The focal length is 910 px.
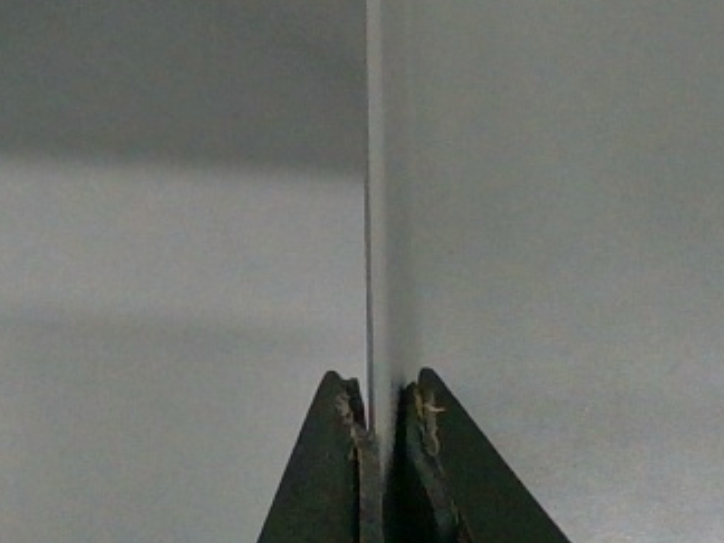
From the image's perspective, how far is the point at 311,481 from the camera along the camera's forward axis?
0.266 ft

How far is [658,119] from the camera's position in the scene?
132 mm

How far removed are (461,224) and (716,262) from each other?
0.034 metres

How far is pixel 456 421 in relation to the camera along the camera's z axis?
89mm

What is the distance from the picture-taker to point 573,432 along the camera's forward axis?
0.374 ft

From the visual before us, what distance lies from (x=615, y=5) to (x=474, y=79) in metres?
0.027

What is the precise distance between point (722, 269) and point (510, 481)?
0.192 feet

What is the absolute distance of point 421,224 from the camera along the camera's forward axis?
12.6 centimetres

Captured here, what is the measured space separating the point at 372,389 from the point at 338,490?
20 mm

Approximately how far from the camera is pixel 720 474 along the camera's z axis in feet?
0.384

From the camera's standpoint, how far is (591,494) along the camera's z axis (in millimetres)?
112

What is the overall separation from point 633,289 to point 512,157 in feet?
0.082

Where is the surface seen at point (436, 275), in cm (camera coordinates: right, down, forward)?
(1.0, 0.0, 12.3)

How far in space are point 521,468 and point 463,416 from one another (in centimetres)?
2.3

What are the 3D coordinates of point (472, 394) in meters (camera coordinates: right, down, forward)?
(0.014, 0.015, 0.115)

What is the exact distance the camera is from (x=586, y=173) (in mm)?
129

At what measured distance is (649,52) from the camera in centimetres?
13.7

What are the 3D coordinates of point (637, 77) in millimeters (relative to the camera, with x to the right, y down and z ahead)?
(41, -29, 135)
